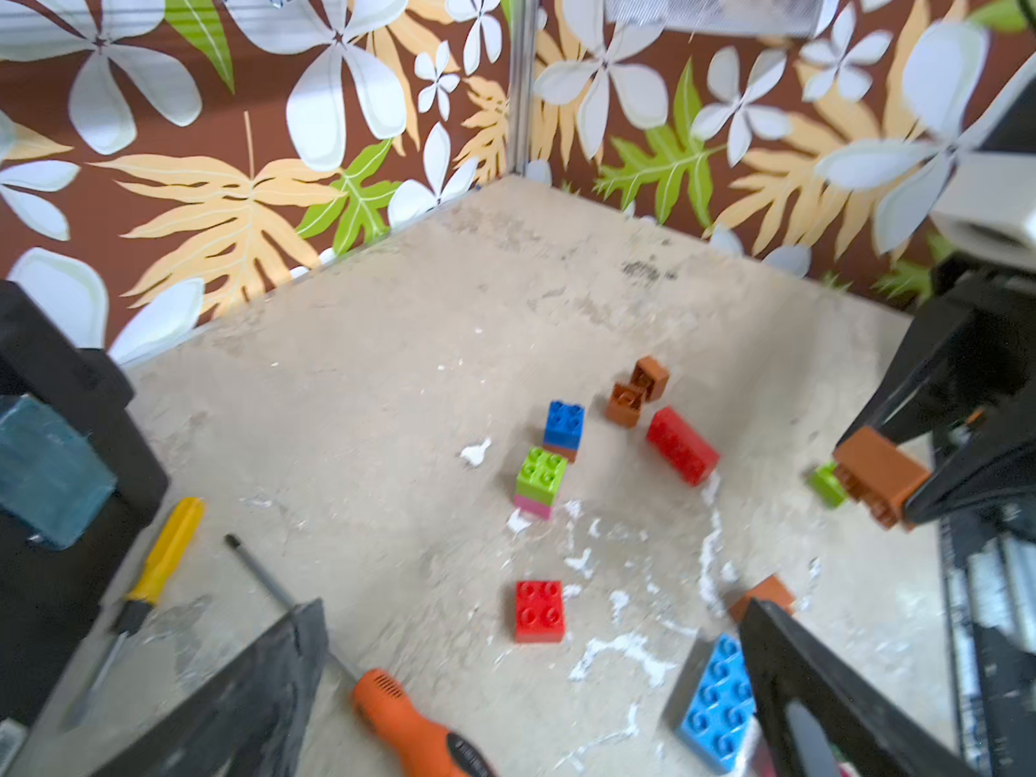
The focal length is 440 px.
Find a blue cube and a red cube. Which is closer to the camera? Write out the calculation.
Blue cube: pixel (713, 726), depth ≈ 25.3 cm
Red cube: pixel (540, 603), depth ≈ 29.0 cm
Compare the depths: 25.3 < 29.0
Answer: blue cube
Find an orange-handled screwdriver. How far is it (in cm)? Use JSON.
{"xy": [433, 751], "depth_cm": 22.4}
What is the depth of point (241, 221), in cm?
49.4
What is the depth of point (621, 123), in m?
0.77
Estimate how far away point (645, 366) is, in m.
0.45
